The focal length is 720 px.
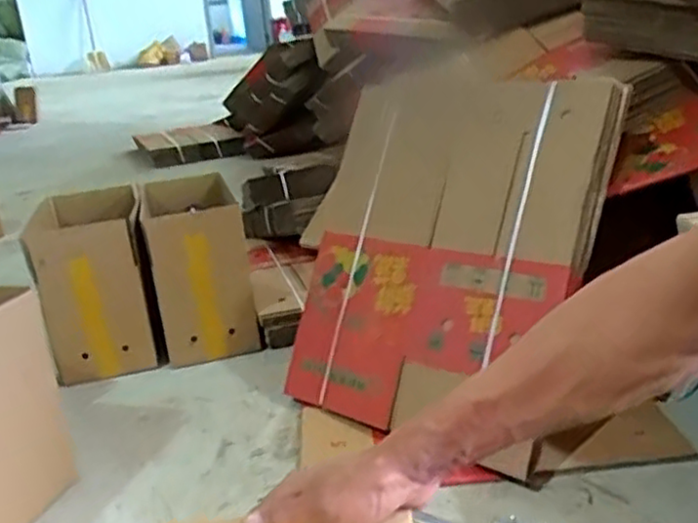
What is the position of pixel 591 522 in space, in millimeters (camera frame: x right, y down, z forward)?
(351, 378, 1036)

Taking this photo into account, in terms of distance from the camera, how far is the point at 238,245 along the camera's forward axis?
168.6 centimetres

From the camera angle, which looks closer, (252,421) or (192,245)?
(252,421)

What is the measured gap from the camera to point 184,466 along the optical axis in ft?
3.951

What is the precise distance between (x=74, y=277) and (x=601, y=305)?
1227mm

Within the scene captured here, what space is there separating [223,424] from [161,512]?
25.6 centimetres

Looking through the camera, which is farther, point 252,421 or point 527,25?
point 527,25

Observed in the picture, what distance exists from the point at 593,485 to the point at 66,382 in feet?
3.637

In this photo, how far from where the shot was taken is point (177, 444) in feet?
4.230

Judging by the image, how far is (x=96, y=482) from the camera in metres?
1.177

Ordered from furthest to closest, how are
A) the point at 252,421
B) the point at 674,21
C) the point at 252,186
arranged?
the point at 252,186 → the point at 252,421 → the point at 674,21

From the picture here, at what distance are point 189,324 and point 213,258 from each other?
0.520 feet

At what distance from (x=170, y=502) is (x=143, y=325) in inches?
23.54

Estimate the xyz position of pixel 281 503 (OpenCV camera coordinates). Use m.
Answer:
(-0.049, 0.177, 0.523)

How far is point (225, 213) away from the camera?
1634mm

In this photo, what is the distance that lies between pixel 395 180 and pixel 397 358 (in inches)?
13.44

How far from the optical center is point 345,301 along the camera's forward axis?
1317mm

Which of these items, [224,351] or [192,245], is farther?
[224,351]

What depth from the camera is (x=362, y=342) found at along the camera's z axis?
1272 millimetres

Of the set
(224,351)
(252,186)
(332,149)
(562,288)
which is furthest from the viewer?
(332,149)

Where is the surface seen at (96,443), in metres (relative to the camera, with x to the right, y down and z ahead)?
(-0.455, 0.328, 1.287)

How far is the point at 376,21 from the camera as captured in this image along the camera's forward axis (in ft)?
7.395

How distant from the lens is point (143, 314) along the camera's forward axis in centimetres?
161.5
